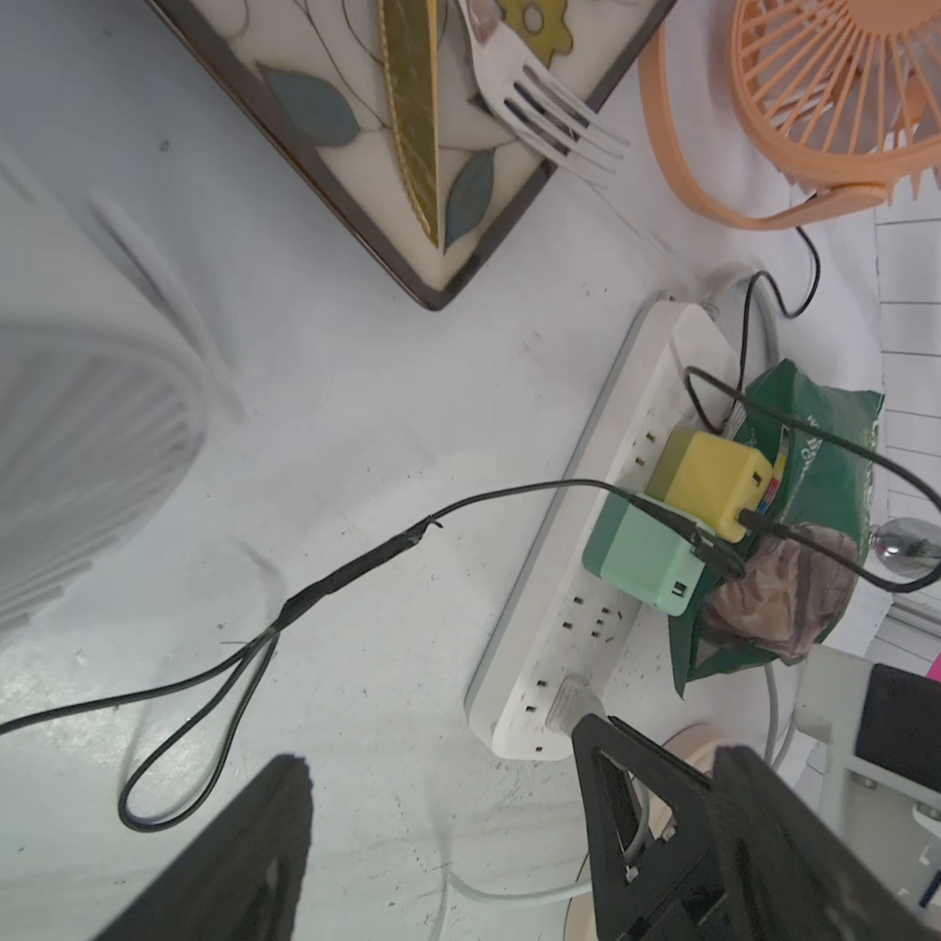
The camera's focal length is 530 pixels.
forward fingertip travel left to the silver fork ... 16.2 cm
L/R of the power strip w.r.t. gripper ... right
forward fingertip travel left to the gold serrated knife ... 12.9 cm
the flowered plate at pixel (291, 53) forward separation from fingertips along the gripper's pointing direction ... 11.1 cm
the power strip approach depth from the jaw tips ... 14.3 cm
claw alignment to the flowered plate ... left 5.0 cm, up 11.7 cm
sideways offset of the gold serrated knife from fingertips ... left 2.0 cm
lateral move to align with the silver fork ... right 1.9 cm
